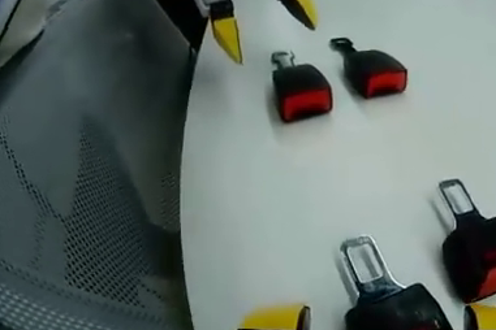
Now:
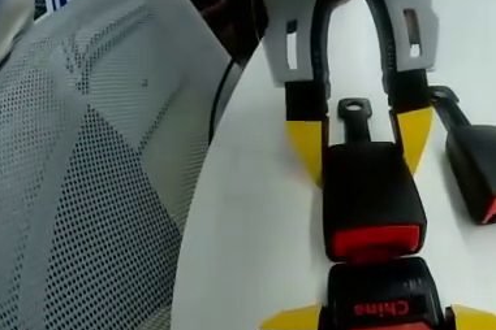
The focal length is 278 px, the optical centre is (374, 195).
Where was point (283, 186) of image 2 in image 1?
[243, 102]
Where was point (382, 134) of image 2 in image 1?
[300, 61]
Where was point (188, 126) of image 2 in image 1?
[168, 86]
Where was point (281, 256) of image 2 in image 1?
[249, 131]
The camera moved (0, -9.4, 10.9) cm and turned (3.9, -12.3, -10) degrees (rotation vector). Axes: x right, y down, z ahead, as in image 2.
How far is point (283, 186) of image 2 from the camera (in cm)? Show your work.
Match in image 1: (243, 102)
Lens distortion: too large to triangulate
Estimated depth ≈ 18.5 cm
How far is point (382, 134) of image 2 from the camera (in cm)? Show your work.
Match in image 1: (300, 61)
Lens distortion: too large to triangulate
Estimated depth ≈ 21.5 cm
